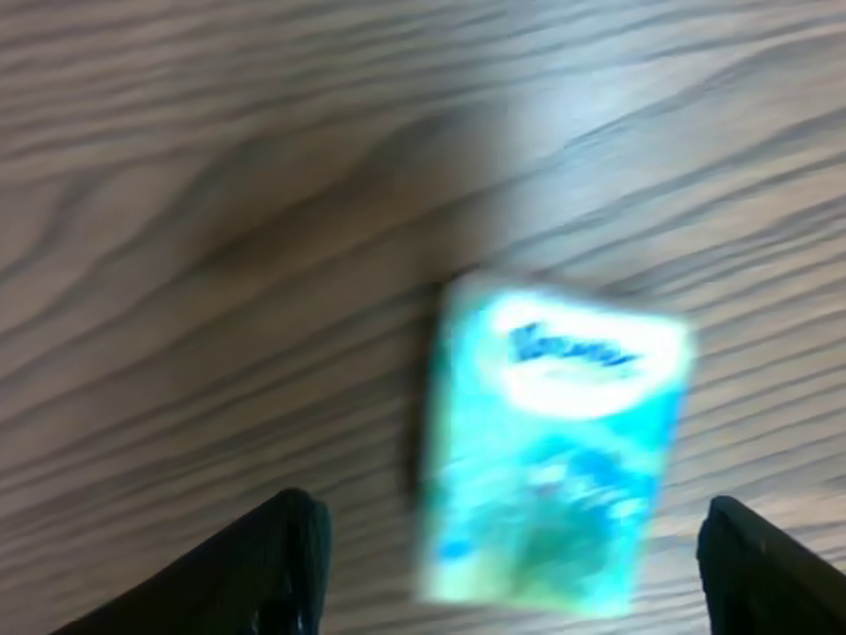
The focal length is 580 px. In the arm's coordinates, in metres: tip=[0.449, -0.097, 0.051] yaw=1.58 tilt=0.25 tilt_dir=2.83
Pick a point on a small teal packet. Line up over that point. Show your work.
Small teal packet: at (550, 440)
Where the gripper would land: (494, 448)
Error right in the image ≈ 0.012 m
Error up in the image ≈ 0.002 m
Image right, in the arm's axes = (cos(yaw), sin(yaw)) = (cos(1.58), sin(1.58)) = (-0.009, 1.000)
Image up, in the arm's axes = (-sin(yaw), cos(yaw)) = (-1.000, -0.009)
Move = error right × image right + error up × image up = 0.012 × (-0.009, 1.000) + 0.002 × (-1.000, -0.009) = (-0.002, 0.012) m
Goal = tip + move = (0.449, -0.097) + (-0.002, 0.012) = (0.447, -0.085) m
Length of the move = √((-0.002)² + 0.012²) = 0.012 m
Lined up before the move (within 0.02 m)? 0.012 < 0.02, so yes
